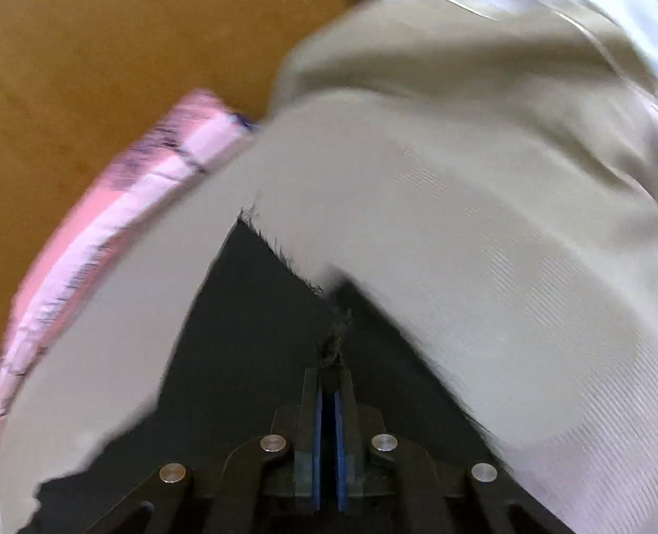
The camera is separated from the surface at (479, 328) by 17.8 cm.
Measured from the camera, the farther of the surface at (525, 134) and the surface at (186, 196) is the surface at (186, 196).
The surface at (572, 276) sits 16.6 cm from the camera.
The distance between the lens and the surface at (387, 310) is 21.1 cm.
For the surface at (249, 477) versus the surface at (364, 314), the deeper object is the surface at (364, 314).
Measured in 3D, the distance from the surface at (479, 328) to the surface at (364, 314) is 7.7 cm.
